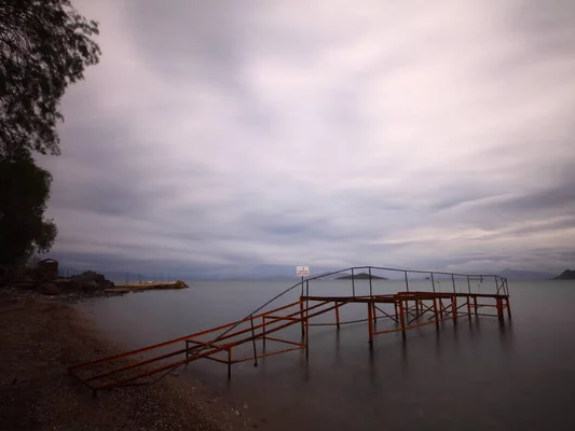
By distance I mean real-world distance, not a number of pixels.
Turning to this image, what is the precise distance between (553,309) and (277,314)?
157ft

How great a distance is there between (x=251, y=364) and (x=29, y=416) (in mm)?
9149

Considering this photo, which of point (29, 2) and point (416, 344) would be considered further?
point (416, 344)

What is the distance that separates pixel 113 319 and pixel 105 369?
22.1 m

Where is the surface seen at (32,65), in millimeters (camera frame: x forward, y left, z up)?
(9410, 7639, 4535)

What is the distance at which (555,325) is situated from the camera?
31.7 metres

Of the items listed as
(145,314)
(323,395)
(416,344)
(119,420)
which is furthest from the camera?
(145,314)

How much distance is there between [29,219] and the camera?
109ft

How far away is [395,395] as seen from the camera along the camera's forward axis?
11.4 m

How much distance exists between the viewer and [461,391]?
470 inches

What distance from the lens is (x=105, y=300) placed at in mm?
52695

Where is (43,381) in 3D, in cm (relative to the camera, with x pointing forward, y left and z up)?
(949, 739, -507)

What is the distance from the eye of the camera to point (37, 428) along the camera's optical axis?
22.2 feet

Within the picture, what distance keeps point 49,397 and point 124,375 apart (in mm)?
2698

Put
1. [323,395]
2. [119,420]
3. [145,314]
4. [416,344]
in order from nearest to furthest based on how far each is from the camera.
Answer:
1. [119,420]
2. [323,395]
3. [416,344]
4. [145,314]

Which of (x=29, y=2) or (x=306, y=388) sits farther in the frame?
(x=306, y=388)

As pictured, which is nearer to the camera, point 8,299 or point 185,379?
point 185,379

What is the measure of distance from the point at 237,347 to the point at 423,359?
11.2 meters

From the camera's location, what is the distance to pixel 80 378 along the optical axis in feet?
30.7

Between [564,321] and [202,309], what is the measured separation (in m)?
49.0

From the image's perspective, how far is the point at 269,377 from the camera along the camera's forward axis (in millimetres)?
12978

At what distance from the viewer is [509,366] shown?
628 inches

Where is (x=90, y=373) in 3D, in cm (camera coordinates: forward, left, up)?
(1080, 684, -551)
